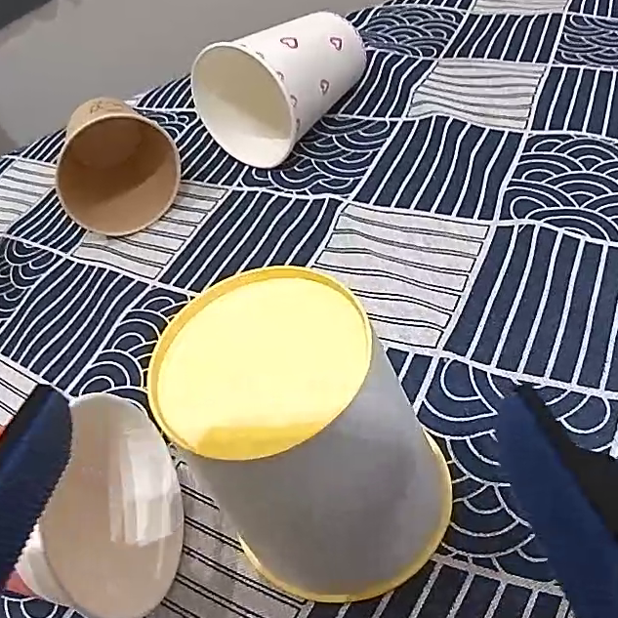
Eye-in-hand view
(1) Which would a lidar pulse from the camera bounce back from sooner: the white cup at (263, 90) or the yellow-rimmed cup at (273, 386)?
Solution: The yellow-rimmed cup.
(2) Using a camera frame where z increases straight out from the lens, is the z value of the yellow-rimmed cup at (273, 386) larger than that of the white cup at (263, 90)?
Solution: No.
